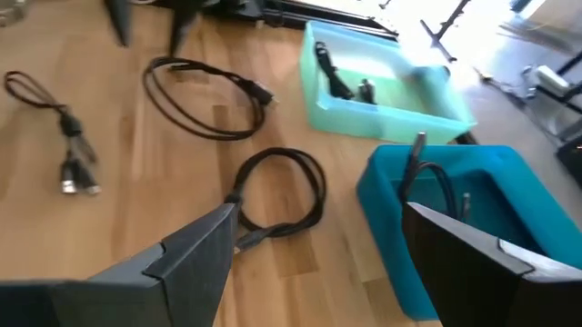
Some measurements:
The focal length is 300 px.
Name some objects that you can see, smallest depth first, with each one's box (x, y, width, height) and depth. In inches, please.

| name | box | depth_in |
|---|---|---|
| black cable | [4, 71, 96, 123] | 10.7 |
| black cable | [399, 162, 63, 58] | 14.5 |
| black cable | [225, 147, 101, 105] | 14.7 |
| black cable | [142, 56, 132, 85] | 15.8 |
| teal plastic bin | [356, 144, 226, 177] | 17.0 |
| black cable | [314, 41, 41, 59] | 17.0 |
| teal plastic bin | [300, 22, 177, 122] | 21.5 |

